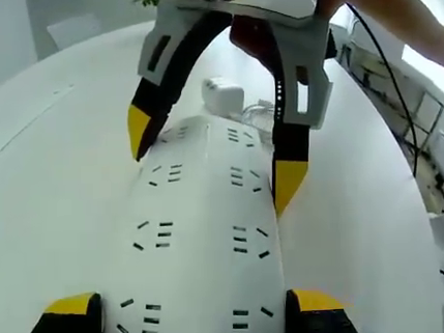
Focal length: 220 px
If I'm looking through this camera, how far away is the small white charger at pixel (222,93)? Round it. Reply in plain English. 23 centimetres.
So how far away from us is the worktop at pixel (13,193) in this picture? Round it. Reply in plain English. It's about 14 centimetres away.
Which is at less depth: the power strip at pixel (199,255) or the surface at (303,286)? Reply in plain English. The power strip at pixel (199,255), it seems.
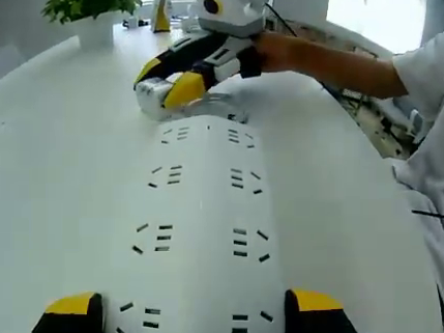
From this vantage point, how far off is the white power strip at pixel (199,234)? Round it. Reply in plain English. Depth: 11 centimetres.
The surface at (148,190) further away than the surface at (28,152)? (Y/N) N
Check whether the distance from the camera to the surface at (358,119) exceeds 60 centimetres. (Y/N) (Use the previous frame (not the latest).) N
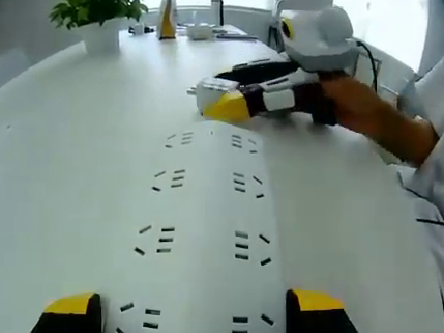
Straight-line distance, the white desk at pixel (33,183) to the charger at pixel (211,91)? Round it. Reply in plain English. It's about 22 centimetres.
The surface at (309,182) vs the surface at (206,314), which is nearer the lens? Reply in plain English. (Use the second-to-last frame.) The surface at (206,314).
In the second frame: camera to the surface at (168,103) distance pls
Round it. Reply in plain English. Looks like 22 centimetres.
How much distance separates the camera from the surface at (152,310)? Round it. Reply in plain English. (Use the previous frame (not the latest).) Estimated at 7 centimetres.
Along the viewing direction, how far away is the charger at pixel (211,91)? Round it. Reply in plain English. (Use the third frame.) It's 24 centimetres away.
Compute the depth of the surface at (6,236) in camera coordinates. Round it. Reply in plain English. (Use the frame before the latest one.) The surface at (6,236) sits about 11 centimetres away.
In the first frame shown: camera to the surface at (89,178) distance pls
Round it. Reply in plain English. Looks like 17 centimetres.
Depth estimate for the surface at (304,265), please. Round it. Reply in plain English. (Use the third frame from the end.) It's 13 centimetres away.
